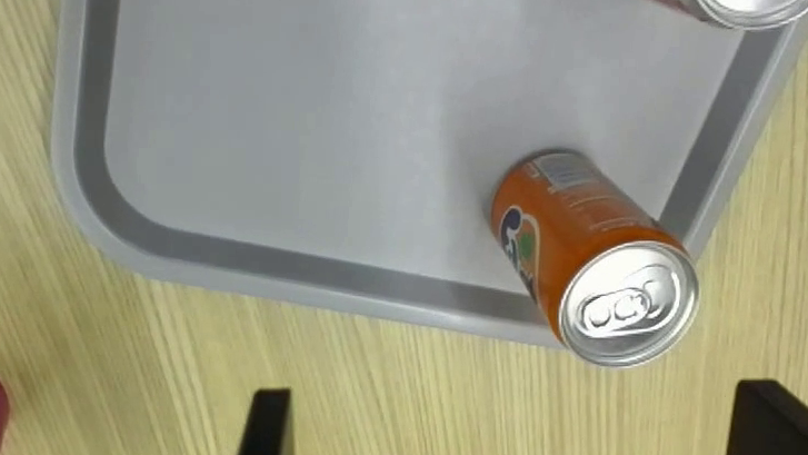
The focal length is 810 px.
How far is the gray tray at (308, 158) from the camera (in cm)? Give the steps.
Actual size ~ 30.6 cm
Edge pixels: (58, 55), (740, 173)
Apparent size = sqrt((740 - 58)**2 + (173 - 55)**2) = 692 px
Distance = focal length * actual size / apparent size = 810 * 30.6 / 692 = 35.8 cm
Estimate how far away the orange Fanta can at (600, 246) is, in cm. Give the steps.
Actual size ~ 5.4 cm
Edge pixels: (541, 312), (637, 206)
Apparent size = sqrt((637 - 541)**2 + (312 - 206)**2) = 143 px
Distance = focal length * actual size / apparent size = 810 * 5.4 / 143 = 30.6 cm
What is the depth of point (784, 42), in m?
0.35
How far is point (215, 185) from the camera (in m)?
0.37
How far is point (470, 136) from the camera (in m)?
0.37
